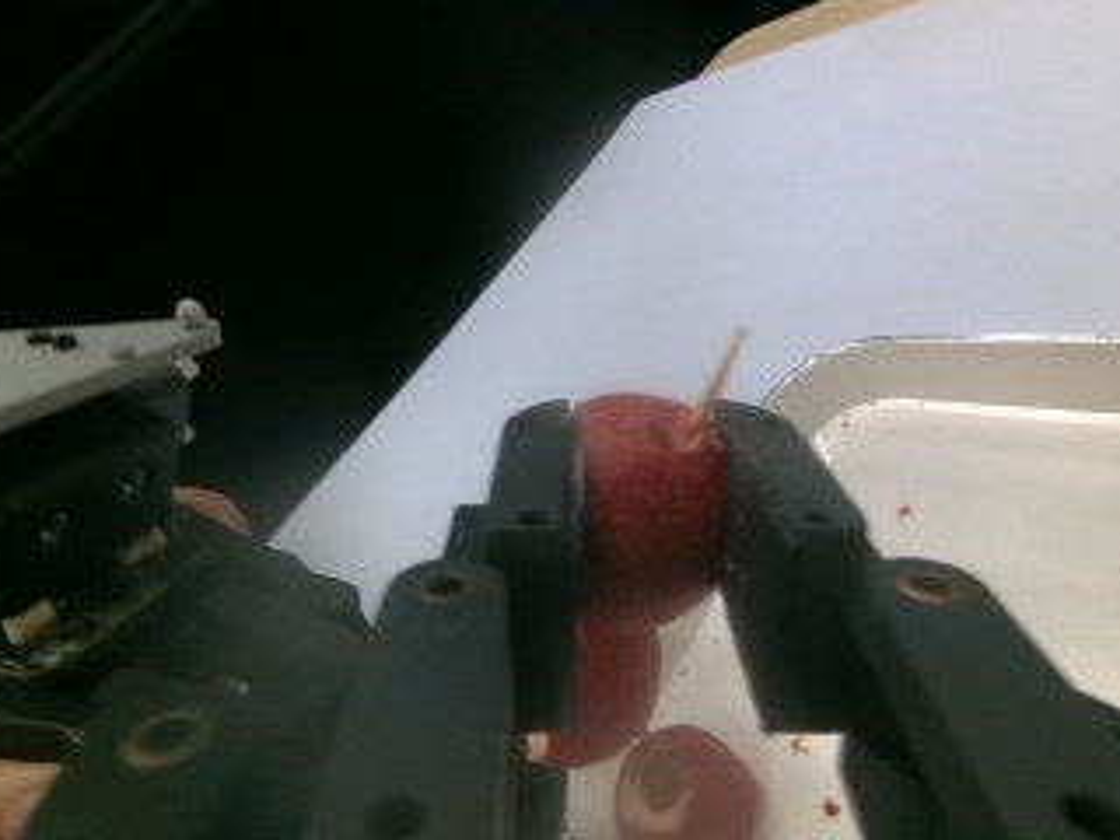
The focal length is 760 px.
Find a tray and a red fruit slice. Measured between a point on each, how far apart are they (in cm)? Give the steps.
Tray: at (1086, 463), depth: about 16.5 cm
Red fruit slice: at (684, 789), depth: about 15.6 cm
Gap in the image plane: about 11.1 cm
Depth gap = 16.5 - 15.6 = 0.9 cm
Distance = sqrt(gap in the image plane^2 + depth gap^2) = sqrt(11.1^2 + 0.9^2) = 11.1 cm
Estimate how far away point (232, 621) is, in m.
0.164
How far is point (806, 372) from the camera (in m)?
0.221
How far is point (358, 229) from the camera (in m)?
1.003
